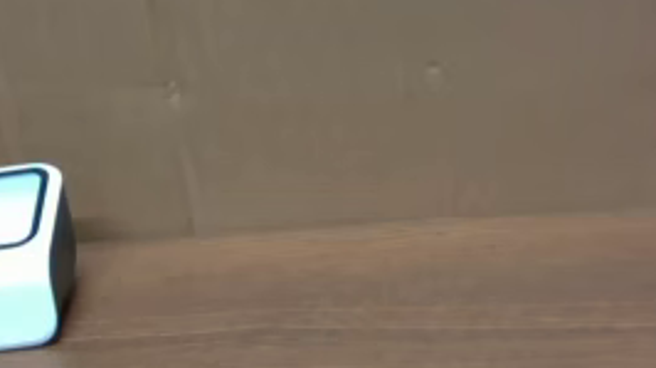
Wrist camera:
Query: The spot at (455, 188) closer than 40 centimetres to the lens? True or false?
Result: false
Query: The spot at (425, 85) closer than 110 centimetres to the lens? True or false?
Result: true
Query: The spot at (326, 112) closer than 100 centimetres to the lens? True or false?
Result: true
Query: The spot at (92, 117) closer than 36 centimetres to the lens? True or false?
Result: false
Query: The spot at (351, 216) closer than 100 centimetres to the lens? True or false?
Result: true
